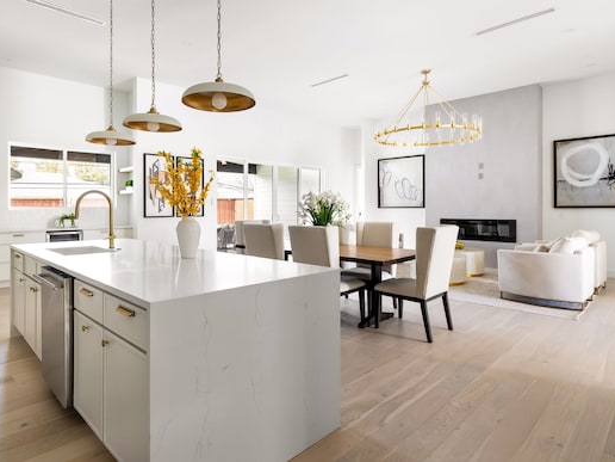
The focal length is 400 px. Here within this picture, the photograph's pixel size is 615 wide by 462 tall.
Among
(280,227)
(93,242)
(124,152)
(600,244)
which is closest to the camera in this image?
(93,242)

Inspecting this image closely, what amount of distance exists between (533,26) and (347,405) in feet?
15.0

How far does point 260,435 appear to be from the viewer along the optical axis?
162 cm

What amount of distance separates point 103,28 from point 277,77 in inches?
98.1

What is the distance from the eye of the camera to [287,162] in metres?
8.33

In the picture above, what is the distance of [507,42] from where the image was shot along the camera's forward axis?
16.3ft

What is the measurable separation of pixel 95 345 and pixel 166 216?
4.96 meters

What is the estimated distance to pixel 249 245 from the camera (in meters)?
4.23

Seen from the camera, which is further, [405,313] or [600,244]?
[600,244]

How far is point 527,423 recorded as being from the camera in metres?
2.11

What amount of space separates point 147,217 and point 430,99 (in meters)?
5.50

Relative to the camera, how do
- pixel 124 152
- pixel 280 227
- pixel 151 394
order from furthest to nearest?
pixel 124 152, pixel 280 227, pixel 151 394

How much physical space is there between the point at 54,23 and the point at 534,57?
5.88 m

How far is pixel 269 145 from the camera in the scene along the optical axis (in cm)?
796

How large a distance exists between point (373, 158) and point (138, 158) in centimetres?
515

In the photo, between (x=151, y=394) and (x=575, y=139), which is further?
(x=575, y=139)

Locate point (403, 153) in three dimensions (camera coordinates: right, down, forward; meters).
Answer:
(2.03, -1.65, 8.70)

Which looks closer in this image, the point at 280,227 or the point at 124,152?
the point at 280,227

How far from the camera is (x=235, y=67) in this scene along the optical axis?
555cm

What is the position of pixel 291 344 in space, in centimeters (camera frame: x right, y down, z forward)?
(-7, 49, 174)

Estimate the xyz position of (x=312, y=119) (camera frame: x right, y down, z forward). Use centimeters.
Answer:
(10, -243, 880)

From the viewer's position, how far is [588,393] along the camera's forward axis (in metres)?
2.46

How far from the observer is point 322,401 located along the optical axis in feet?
6.26
